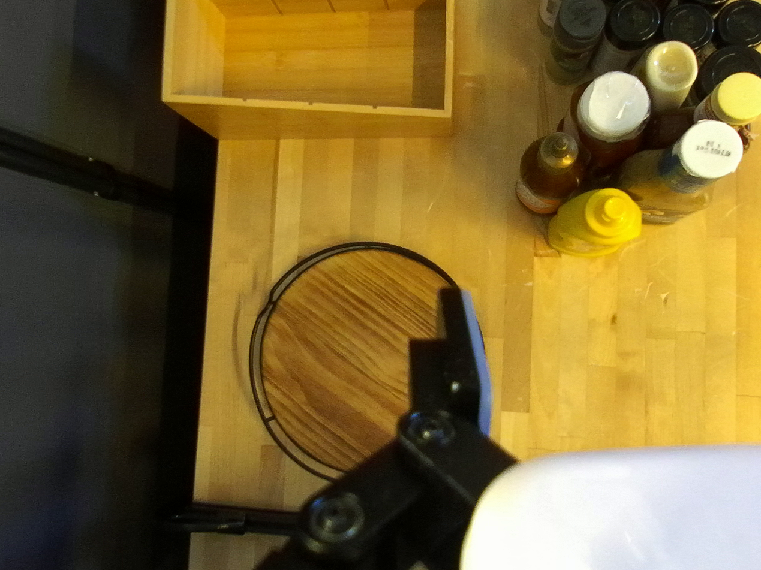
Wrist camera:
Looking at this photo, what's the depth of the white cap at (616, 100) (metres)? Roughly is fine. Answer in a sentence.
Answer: The white cap at (616, 100) appears at a camera distance of 0.51 m.
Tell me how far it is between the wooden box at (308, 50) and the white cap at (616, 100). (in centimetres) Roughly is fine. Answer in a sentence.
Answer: The actual distance between the wooden box at (308, 50) and the white cap at (616, 100) is close to 35 cm.
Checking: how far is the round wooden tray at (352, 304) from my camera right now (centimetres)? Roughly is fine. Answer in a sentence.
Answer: The depth of the round wooden tray at (352, 304) is 65 cm.
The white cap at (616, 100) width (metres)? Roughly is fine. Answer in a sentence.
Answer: The white cap at (616, 100) is approximately 0.05 m in width.
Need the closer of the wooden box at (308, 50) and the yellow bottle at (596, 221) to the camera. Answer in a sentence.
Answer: Of the wooden box at (308, 50) and the yellow bottle at (596, 221), the shallower in depth is the yellow bottle.
